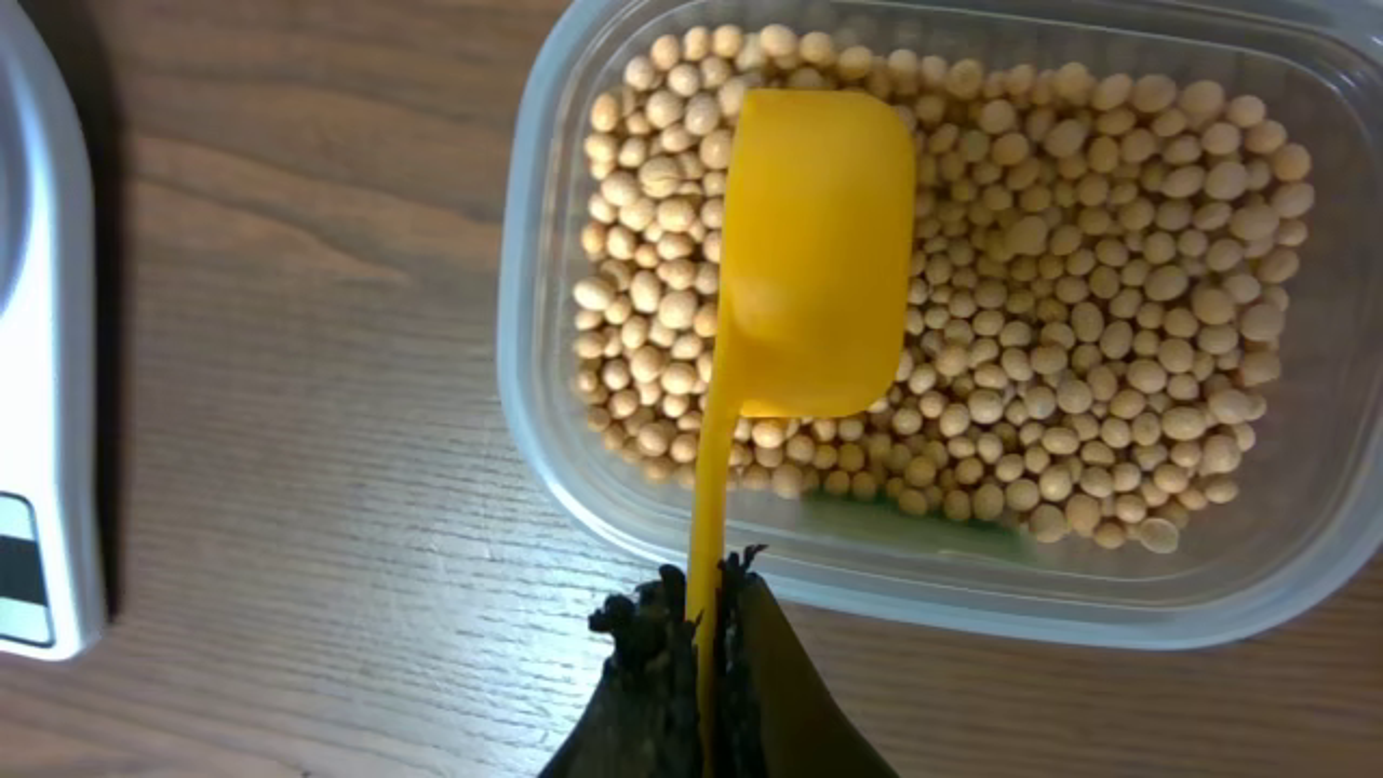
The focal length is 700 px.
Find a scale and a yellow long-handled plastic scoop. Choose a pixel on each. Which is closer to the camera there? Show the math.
Scale: pixel (50, 550), depth ≈ 21.1 cm
Yellow long-handled plastic scoop: pixel (824, 158), depth ≈ 11.8 cm
Comparison: 11.8 < 21.1
Closer: yellow long-handled plastic scoop
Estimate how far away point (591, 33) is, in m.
0.121
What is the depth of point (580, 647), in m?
0.220
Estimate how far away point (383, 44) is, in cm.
19.4
